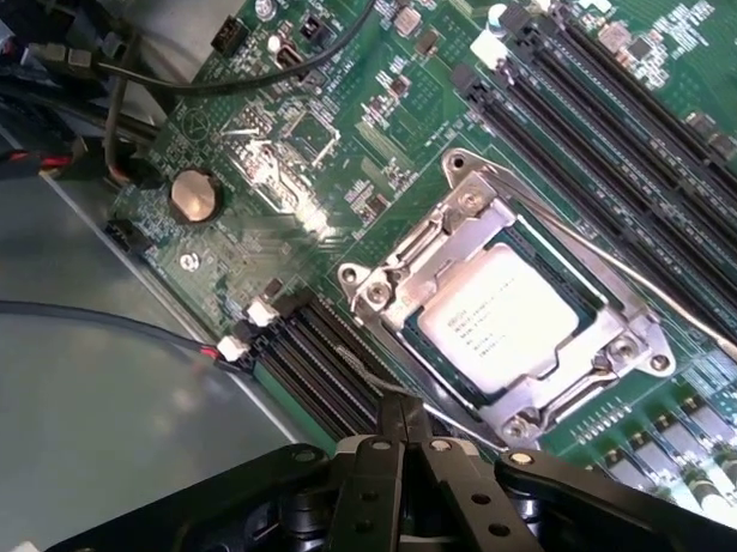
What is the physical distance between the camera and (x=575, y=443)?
6.61 inches

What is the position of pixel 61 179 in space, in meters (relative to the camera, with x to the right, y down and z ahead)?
(-0.113, -0.036, 0.172)

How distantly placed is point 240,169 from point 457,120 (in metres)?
0.084

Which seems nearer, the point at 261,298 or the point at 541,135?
the point at 541,135

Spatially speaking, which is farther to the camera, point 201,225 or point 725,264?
point 201,225

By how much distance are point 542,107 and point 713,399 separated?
0.111m

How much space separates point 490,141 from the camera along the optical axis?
6.20 inches

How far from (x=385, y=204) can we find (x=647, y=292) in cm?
9.2

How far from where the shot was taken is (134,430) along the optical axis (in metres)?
0.162

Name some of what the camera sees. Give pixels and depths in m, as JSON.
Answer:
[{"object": "cpu", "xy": [503, 321], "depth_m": 0.160}, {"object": "socket", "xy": [442, 260], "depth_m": 0.163}, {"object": "motherboard", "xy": [294, 147], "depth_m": 0.176}]

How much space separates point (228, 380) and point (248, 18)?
13.8 centimetres

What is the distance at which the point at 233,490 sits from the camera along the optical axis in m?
0.086

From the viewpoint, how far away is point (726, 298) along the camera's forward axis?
0.476ft

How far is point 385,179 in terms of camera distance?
169 millimetres

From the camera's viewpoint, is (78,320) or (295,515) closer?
(295,515)

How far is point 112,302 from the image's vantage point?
178mm

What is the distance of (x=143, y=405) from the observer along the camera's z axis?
0.166 meters

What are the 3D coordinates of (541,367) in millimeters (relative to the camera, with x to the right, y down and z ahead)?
(59, 31, 160)
